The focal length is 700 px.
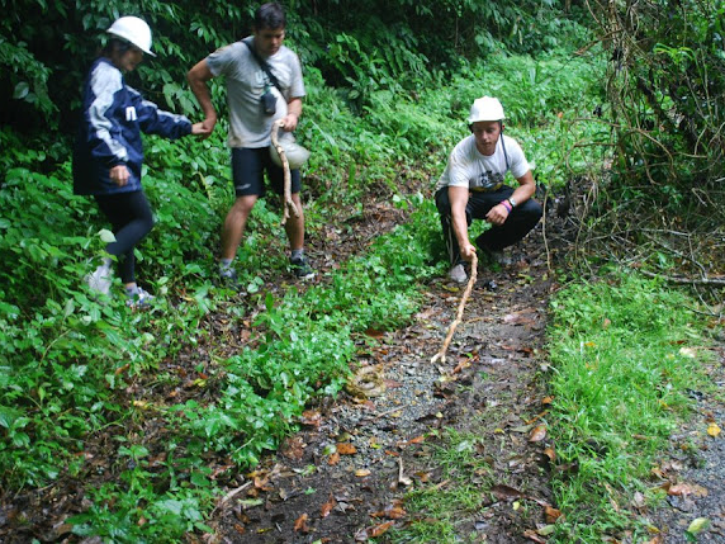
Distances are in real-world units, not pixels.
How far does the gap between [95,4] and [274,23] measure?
198 centimetres

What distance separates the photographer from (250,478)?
3600 millimetres

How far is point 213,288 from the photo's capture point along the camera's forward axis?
5.12 metres

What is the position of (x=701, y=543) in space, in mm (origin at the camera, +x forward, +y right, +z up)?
(2921, 1416, -1133)

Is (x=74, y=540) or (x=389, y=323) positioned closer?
(x=74, y=540)

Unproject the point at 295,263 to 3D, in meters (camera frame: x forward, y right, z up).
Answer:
(5.78, -0.55, 0.07)

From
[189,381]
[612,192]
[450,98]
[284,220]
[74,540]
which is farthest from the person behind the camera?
[450,98]

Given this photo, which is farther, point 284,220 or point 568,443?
point 284,220

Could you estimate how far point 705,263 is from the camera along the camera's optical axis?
538 cm

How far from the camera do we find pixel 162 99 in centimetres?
701

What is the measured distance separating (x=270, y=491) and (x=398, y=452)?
692 mm

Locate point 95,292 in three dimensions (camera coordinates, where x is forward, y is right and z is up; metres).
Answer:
(4.15, -1.56, -0.12)

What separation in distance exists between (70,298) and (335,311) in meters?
1.72

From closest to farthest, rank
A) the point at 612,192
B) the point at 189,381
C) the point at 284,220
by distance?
the point at 189,381, the point at 284,220, the point at 612,192

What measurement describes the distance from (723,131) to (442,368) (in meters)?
3.23

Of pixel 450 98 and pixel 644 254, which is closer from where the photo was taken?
pixel 644 254

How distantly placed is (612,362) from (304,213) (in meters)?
3.55

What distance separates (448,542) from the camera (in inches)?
118

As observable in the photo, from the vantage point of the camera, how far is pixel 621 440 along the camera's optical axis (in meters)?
3.42

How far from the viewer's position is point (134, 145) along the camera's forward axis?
184 inches

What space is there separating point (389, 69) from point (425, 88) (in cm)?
59

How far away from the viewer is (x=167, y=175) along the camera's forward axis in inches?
237

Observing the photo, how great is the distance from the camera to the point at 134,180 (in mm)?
4627
